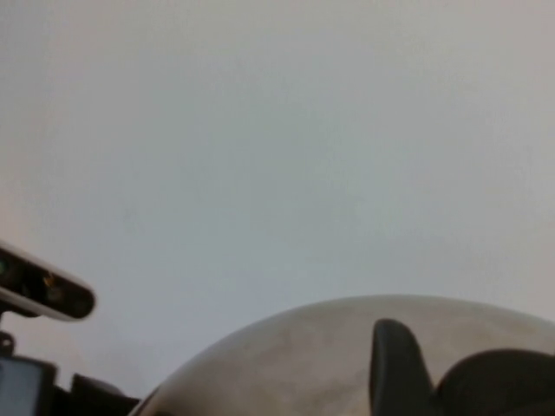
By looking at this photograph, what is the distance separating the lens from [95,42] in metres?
0.492

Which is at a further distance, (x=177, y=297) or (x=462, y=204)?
(x=177, y=297)

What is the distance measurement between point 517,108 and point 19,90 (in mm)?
449

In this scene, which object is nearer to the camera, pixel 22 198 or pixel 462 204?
pixel 462 204

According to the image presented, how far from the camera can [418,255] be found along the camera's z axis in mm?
485

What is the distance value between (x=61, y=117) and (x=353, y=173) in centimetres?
28.9

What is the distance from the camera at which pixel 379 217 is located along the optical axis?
0.487 m

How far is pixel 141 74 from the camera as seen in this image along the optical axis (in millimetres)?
494

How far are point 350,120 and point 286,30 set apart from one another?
0.313 feet

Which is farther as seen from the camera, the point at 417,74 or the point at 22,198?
the point at 22,198

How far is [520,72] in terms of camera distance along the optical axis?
0.386 m

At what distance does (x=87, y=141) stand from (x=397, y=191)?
0.304 meters

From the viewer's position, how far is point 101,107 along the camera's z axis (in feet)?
1.670

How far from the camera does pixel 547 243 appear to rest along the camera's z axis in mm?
423

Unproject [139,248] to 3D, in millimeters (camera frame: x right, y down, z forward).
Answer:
(-142, 30, 547)

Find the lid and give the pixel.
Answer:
(296,365)

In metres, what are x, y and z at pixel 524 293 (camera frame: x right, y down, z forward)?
(0.210, 0.063, 0.449)

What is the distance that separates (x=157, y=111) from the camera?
0.502 metres
